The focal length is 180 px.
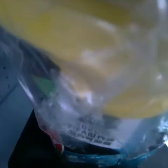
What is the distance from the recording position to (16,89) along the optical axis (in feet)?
1.178

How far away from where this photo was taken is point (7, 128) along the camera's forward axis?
11.92 inches

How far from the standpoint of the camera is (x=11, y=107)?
1.082ft

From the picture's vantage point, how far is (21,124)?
31.1 centimetres

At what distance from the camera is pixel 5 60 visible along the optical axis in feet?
0.999
